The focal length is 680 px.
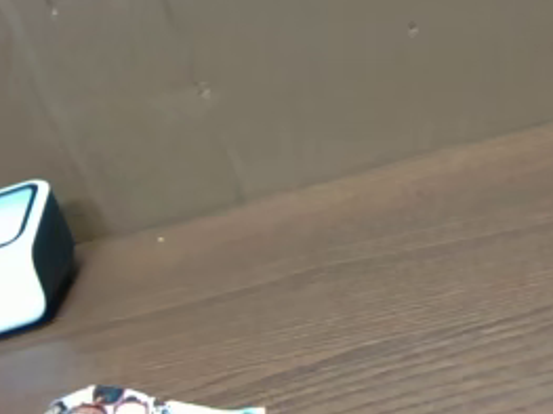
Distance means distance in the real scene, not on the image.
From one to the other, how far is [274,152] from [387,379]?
0.310 metres

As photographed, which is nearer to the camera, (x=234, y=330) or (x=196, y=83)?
(x=234, y=330)

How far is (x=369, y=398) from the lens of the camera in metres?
0.372

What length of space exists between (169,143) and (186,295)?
171 millimetres

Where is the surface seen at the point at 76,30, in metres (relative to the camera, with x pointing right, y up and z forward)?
(-0.176, 0.157, 0.613)

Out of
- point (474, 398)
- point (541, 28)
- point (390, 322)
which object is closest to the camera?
point (474, 398)

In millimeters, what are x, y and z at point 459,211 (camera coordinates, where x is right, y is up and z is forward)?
(140, -3, 514)

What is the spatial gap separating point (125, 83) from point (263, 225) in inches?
7.22

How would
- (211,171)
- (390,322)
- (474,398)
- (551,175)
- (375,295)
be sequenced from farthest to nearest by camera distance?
(211,171) > (551,175) > (375,295) > (390,322) > (474,398)

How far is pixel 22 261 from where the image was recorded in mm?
557

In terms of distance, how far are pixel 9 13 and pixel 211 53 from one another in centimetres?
18.1

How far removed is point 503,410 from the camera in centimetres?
33.2

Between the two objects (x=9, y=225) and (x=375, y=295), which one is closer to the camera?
(x=375, y=295)

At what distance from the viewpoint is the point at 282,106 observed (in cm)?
62.3

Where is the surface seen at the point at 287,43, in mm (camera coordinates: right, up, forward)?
(10, 144, 595)

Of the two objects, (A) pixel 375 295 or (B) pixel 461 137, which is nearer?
(A) pixel 375 295

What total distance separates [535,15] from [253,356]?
366 mm

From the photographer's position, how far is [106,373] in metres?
0.486

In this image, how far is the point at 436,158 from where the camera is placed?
612mm

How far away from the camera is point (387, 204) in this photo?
0.565 metres

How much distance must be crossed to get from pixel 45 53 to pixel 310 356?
0.384 m

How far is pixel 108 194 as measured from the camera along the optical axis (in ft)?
2.255

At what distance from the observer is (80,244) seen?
71.2 cm
